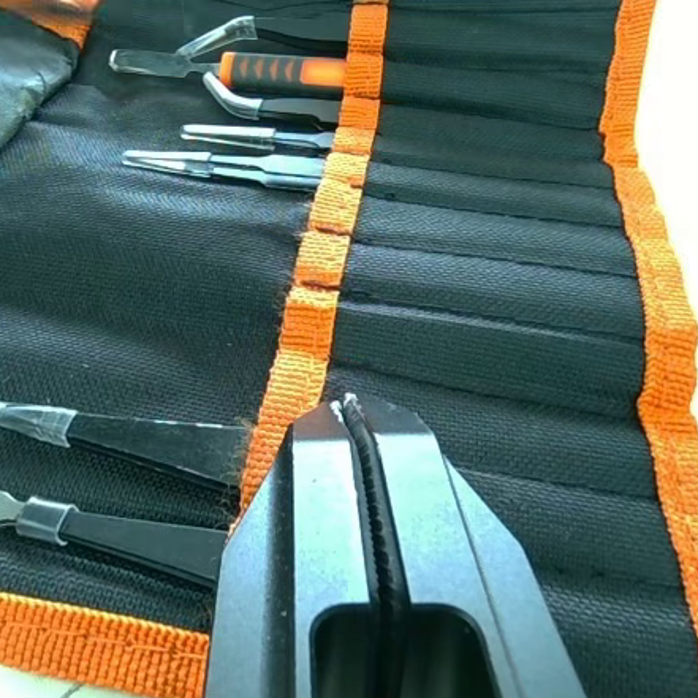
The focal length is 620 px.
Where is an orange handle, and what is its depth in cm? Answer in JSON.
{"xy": [269, 75], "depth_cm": 16.4}
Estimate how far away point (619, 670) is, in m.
0.082
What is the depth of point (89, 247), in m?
0.130
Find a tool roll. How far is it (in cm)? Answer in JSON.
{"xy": [472, 273], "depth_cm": 12.8}
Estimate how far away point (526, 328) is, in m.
0.119
